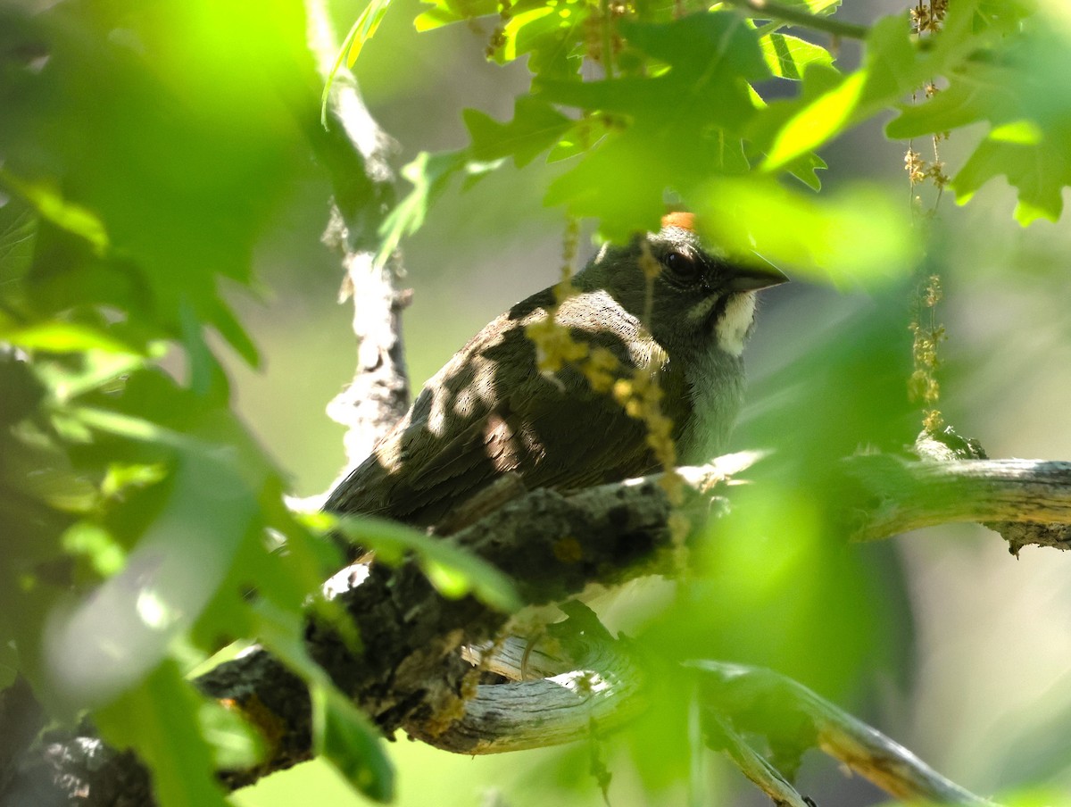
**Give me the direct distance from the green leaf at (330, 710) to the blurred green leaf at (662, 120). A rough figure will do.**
around 0.17 metres

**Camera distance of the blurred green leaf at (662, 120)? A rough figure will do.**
around 0.40 metres

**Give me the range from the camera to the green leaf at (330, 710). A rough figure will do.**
around 0.36 metres

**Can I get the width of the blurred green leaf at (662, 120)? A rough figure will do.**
around 0.06 metres

